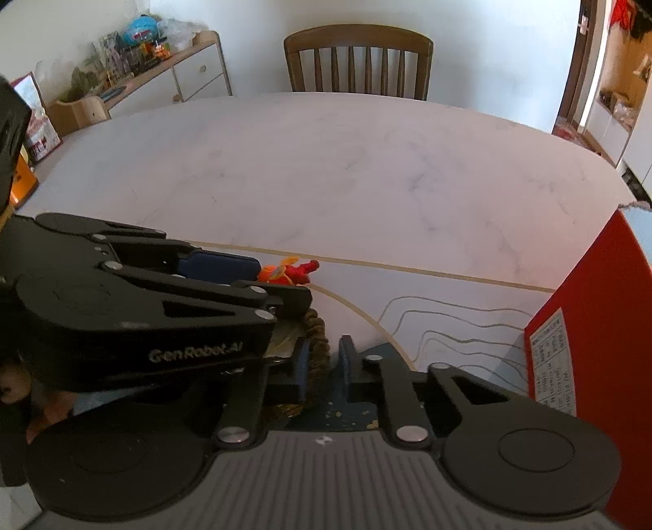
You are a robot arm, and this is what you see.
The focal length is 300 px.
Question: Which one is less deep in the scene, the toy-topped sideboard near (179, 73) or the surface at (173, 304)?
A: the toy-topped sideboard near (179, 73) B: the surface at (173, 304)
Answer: B

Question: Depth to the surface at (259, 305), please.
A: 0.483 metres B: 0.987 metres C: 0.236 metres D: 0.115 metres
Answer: D

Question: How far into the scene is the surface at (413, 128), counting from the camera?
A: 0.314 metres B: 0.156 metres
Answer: A

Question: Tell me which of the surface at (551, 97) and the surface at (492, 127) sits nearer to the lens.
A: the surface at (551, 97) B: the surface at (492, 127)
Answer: B

